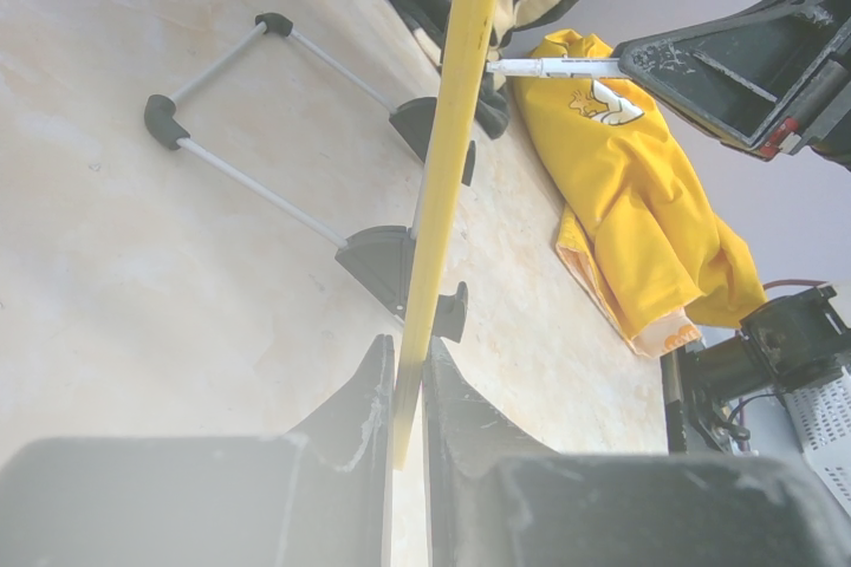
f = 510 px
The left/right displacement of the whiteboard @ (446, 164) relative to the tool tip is 0.3 inches right.
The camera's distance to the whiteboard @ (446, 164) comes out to 3.6 inches.
